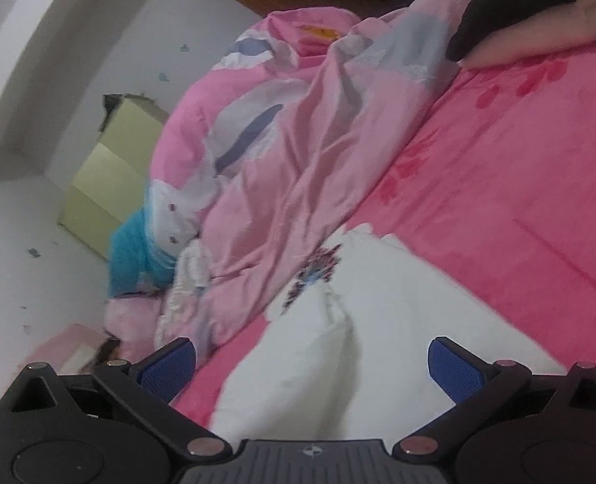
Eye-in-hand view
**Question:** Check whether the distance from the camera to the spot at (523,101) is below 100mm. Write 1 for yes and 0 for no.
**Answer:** 0

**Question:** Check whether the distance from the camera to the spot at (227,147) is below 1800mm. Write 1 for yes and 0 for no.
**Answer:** 1

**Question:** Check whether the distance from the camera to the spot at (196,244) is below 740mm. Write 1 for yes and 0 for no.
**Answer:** 0

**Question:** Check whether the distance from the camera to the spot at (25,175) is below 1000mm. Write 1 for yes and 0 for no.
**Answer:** 0

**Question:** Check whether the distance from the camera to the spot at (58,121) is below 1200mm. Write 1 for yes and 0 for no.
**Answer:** 0

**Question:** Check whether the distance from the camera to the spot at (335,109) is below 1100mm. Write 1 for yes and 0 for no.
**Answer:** 1

